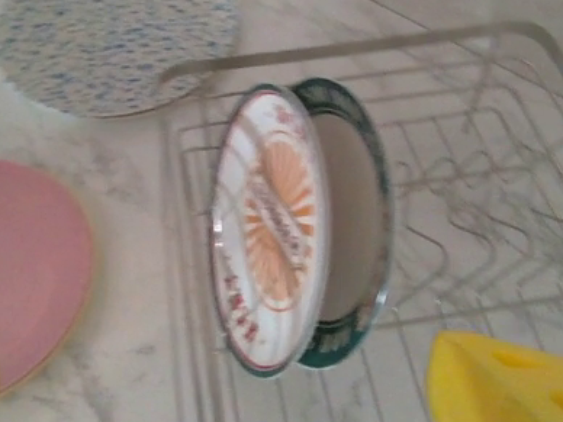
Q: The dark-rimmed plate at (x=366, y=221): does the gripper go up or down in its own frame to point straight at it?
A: down
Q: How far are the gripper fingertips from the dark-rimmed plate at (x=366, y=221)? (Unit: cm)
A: roughly 21.4 centimetres
